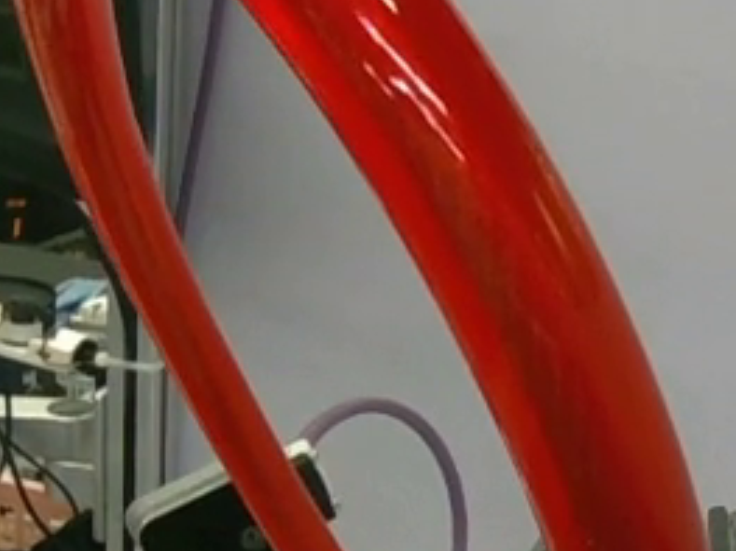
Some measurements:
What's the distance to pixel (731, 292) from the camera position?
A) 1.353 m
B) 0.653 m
B) 0.653 m
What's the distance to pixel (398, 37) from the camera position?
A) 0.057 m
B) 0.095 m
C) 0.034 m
B) 0.095 m
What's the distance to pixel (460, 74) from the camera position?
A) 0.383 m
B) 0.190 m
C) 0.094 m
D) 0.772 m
C) 0.094 m
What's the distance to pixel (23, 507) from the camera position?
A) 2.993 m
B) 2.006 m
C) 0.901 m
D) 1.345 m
C) 0.901 m
